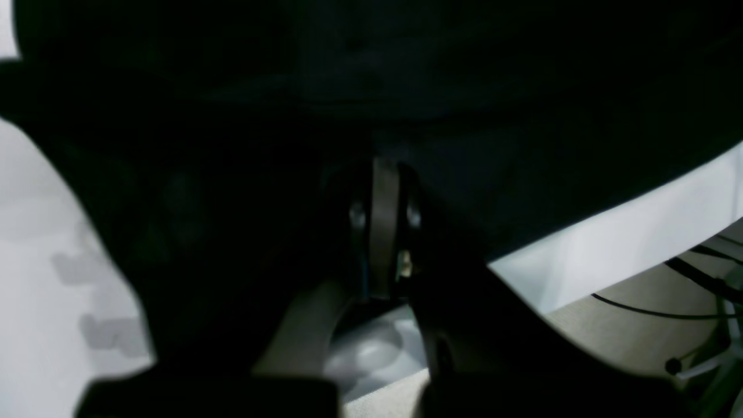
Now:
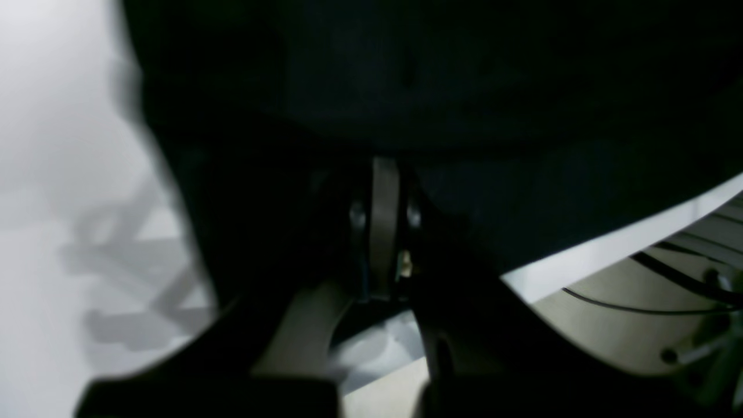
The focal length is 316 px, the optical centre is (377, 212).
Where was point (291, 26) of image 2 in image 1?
out of view
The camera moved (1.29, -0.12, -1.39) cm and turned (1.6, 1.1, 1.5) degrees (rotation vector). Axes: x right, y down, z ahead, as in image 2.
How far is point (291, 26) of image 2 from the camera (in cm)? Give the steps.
Same point in image 1: out of view, so can't triangulate
Estimated depth ≈ 12.5 cm
